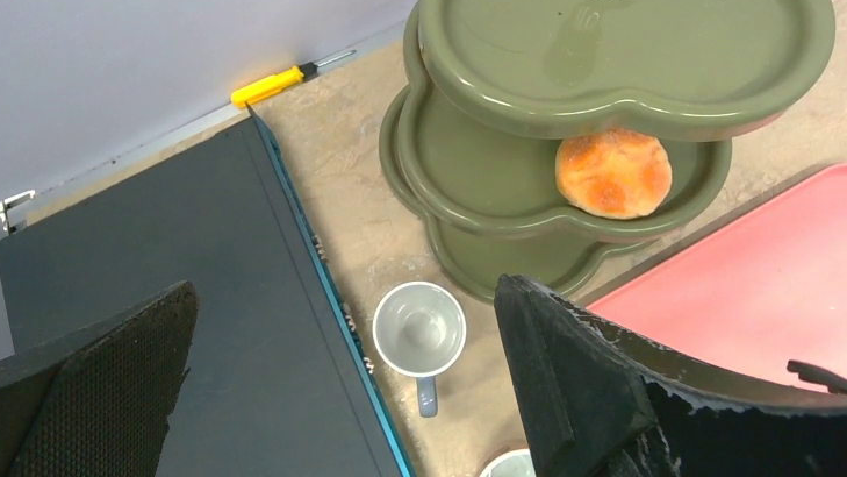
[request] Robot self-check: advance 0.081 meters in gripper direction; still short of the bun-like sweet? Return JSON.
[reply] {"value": true}
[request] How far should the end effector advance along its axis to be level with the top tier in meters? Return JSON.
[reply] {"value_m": 0.137}
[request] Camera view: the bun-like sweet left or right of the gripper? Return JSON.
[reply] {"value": "right"}
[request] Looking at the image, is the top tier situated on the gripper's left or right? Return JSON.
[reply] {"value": "right"}
